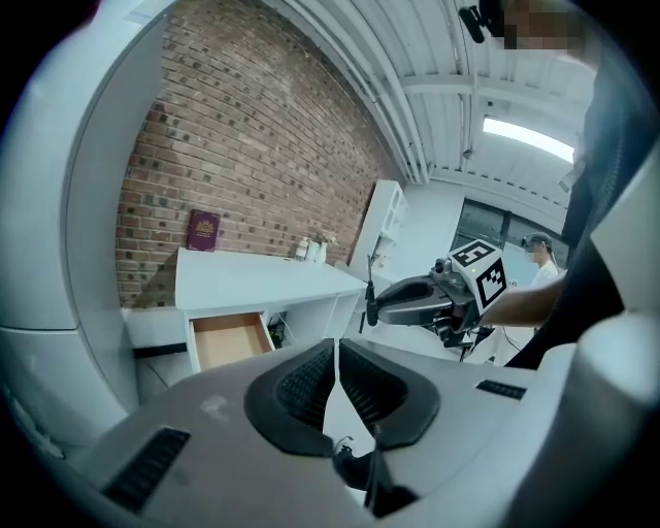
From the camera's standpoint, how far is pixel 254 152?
0.739 m

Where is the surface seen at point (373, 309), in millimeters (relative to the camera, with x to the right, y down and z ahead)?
(56, 62, 207)

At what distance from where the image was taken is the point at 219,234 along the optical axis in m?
0.781

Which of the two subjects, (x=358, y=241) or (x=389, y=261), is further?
(x=389, y=261)

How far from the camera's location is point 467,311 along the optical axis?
0.511 feet

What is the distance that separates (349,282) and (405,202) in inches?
67.19

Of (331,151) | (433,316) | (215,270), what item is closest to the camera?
(433,316)

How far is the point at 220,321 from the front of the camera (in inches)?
20.62

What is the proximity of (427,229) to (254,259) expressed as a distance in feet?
9.237

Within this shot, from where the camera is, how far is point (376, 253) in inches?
93.18

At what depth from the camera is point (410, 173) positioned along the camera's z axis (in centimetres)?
235.0

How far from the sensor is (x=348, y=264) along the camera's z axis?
2.027m

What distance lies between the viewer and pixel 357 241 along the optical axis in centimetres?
200.4

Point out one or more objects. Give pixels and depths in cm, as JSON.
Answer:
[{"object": "screwdriver", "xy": [370, 302], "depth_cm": 20.8}]

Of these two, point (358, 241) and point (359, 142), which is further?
point (358, 241)

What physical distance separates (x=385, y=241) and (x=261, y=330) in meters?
2.174

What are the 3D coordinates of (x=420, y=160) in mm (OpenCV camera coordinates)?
(1287, -1563, 1864)

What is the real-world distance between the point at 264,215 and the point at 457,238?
10.151ft
